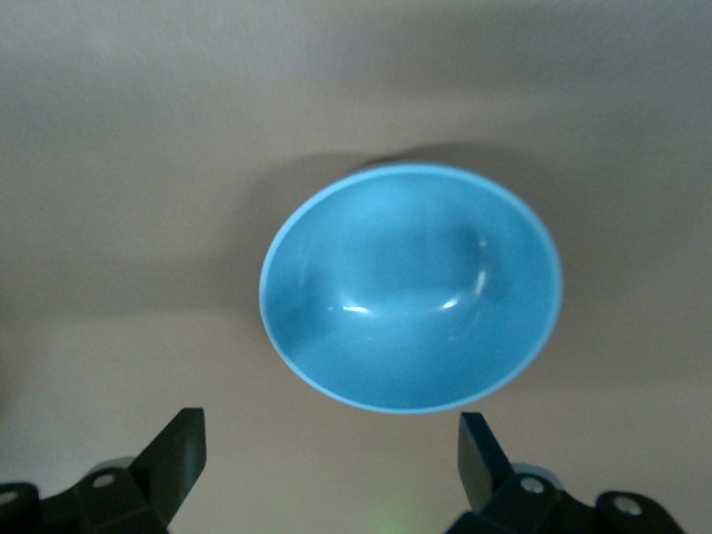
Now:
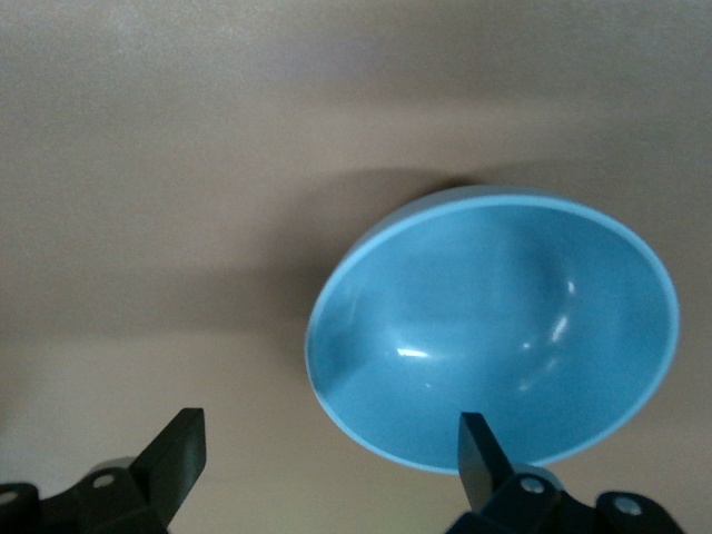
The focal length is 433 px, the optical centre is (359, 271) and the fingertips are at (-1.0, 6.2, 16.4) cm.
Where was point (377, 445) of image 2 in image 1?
[340, 393]
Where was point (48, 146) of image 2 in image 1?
[44, 144]
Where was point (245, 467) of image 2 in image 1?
[237, 436]
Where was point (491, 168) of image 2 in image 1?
[414, 149]
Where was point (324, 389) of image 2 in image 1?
[287, 350]
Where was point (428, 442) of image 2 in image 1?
[382, 388]
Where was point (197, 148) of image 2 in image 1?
[169, 143]
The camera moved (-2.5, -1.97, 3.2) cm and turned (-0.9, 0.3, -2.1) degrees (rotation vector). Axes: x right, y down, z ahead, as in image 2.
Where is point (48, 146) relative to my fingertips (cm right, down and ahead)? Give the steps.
Match in image 1: (44, 144)
Lens distortion: small
Corrected for the turn = (44, 144) rotated by (0.9, -0.3, 2.1) degrees = (44, 124)
Parallax in y = 124 - 146 = -22 px
Pixels from centre = 124 - 271 = -147 px
Depth = (focal length · move down - pixels from centre · move ahead) / parallax = (433 · (-1.97) - (-147) · 3.2) / (-22) = (-853.01 - (-470.4)) / (-22) = -382.61 / (-22) = 17.4 cm
Right of the camera ≈ -12.7 cm
Down from the camera ≈ -5.1 cm
From the fingertips = (right, down, depth) - fingertips = (-12.7, -5.1, 17.4) - (-1.0, 6.2, 16.4) = (-11.7, -11.3, 1.0) cm
Would closing now pinch that exact spot? no
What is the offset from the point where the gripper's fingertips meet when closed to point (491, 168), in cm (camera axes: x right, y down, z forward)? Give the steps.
Match in image 1: (414, 149)
Lens distortion: small
Corrected for the turn = (414, 149) rotated by (0.9, -0.3, 2.1) degrees = (417, 144)
Parallax in x = 417 - 491 = -74 px
Pixels from centre = 417 - 359 = 58 px
Depth = (focal length · move right - pixels from centre · move ahead) / parallax = (433 · (-2.5) - 58 · 3.2) / (-74) = (-1082.5 - 185.6) / (-74) = -1268.1 / (-74) = 17.1 cm
Right of the camera = (x - centre x) · depth / focal length = (491 - 359) · 17.1 / 433 = 5.2 cm
Down from the camera = (y - centre y) · depth / focal length = (168 - 271) · 17.1 / 433 = -4.1 cm
From the fingertips = (right, down, depth) - fingertips = (5.2, -4.1, 17.1) - (-1.0, 6.2, 16.4) = (6.2, -10.3, 0.7) cm
Would closing now pinch that exact spot? no
